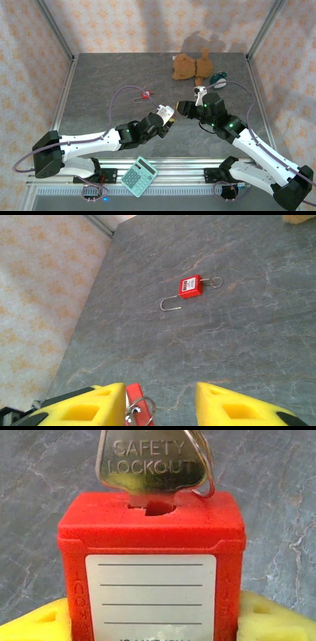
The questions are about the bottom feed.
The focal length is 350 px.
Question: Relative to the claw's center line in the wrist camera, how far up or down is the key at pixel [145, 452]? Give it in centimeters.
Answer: 4.8 cm up

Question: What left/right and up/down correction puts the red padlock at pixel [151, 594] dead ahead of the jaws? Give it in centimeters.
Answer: 0.1 cm left; 2.2 cm up

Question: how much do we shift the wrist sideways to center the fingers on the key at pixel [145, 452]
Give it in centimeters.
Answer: 0.3 cm left

